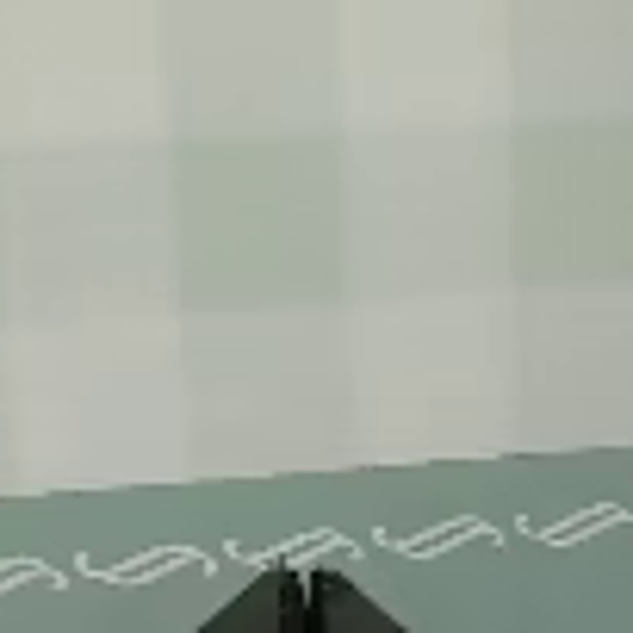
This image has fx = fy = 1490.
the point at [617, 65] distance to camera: 35.0 centimeters
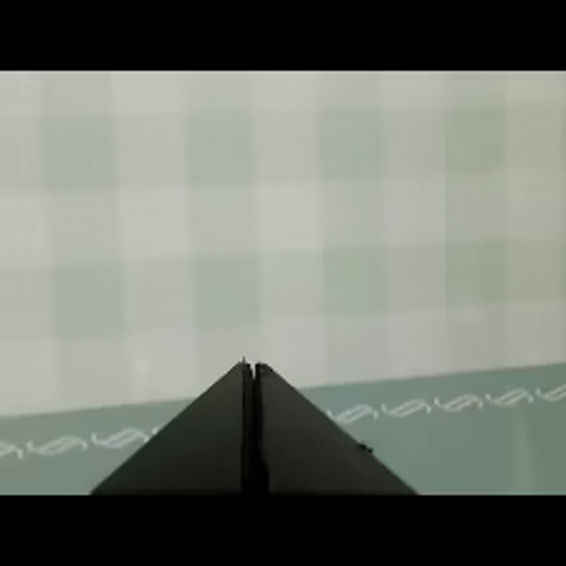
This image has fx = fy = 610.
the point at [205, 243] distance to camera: 35.0 centimeters
